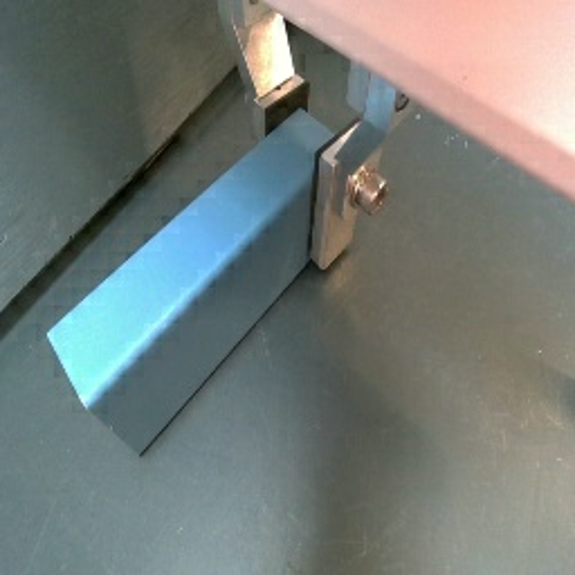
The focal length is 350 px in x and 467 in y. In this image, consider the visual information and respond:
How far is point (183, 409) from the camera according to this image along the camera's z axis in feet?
0.404

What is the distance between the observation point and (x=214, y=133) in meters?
0.196

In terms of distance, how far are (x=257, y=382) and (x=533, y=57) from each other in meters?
0.100

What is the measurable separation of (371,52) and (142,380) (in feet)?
0.303

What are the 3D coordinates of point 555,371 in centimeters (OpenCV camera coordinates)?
(9.3, 2.1, 11.8)

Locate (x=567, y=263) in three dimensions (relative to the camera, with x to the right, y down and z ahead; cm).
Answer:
(11.2, -0.8, 13.7)

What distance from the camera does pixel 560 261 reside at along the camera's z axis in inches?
5.41

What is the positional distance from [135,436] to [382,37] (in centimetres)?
11.0

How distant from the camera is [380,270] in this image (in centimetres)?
14.3

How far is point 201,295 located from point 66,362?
4.1cm

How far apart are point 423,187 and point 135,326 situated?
13.1 centimetres

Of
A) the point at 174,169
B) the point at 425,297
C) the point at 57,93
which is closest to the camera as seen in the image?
the point at 425,297

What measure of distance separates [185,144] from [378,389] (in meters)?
0.142

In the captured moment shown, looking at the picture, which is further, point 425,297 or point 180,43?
point 180,43

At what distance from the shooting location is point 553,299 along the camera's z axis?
130 mm

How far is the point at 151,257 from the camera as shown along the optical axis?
114 mm

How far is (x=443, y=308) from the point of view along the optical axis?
13.2 centimetres

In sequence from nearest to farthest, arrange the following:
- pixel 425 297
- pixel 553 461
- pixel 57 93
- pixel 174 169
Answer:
pixel 553 461 → pixel 425 297 → pixel 57 93 → pixel 174 169

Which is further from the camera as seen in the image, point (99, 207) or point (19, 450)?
point (99, 207)

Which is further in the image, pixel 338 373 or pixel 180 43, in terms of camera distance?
pixel 180 43

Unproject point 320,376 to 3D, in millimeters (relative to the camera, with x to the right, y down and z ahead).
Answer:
(14, 23, 125)

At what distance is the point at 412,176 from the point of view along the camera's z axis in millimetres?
167

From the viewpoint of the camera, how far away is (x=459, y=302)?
0.437ft
